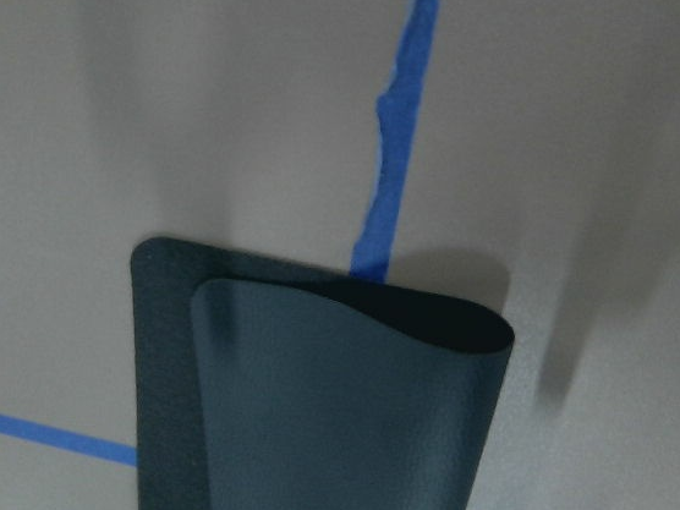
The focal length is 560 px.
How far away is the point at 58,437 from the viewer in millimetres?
222

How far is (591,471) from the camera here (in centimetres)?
18.0

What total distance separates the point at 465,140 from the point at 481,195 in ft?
0.050

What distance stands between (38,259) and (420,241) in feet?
0.402

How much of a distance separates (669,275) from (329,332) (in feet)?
0.290

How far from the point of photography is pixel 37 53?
0.146 meters

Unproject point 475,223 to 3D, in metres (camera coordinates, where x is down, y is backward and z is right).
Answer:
(-0.008, -0.147, 0.035)

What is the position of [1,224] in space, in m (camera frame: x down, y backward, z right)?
(-0.010, -0.177, -0.107)

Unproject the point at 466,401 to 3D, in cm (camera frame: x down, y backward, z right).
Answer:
(4.0, -15.5, 3.4)

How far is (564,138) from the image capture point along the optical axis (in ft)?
0.435

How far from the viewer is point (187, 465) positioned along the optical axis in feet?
0.684

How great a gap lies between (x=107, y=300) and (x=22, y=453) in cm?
9.8

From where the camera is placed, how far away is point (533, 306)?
15.5cm

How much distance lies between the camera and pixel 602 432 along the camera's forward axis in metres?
0.172

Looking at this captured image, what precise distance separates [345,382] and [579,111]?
0.302ft

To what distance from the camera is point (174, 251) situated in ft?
0.543

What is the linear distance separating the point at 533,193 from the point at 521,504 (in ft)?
0.363

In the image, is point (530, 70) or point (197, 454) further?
point (197, 454)

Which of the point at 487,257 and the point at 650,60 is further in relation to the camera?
the point at 487,257

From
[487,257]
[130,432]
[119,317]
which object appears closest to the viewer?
[487,257]

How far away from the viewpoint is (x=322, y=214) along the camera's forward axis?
154 millimetres

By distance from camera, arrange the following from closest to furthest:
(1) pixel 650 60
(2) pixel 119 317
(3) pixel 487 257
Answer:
1. (1) pixel 650 60
2. (3) pixel 487 257
3. (2) pixel 119 317
